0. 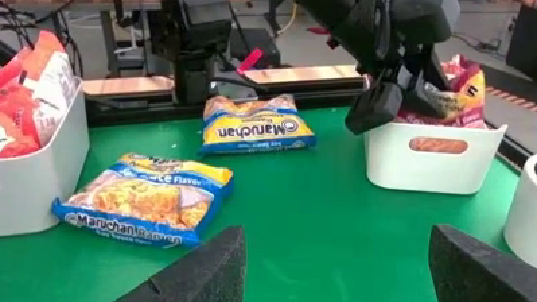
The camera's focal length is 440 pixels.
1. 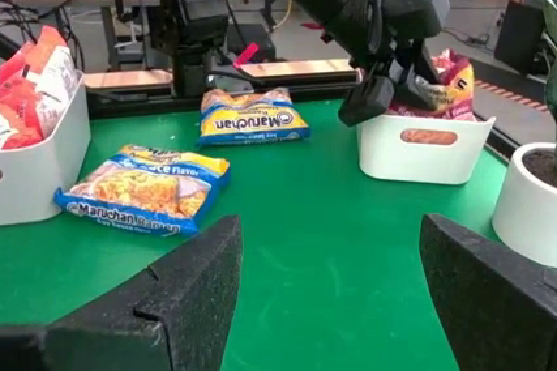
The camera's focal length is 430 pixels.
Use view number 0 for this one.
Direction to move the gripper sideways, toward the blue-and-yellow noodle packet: left.
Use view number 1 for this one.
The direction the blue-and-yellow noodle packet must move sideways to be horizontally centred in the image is right.
